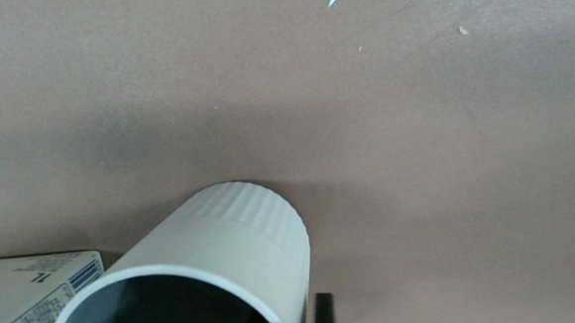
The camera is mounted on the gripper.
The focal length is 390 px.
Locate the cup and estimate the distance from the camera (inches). <229, 244>, 5.4 inches
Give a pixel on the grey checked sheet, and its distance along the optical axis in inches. no grey checked sheet visible
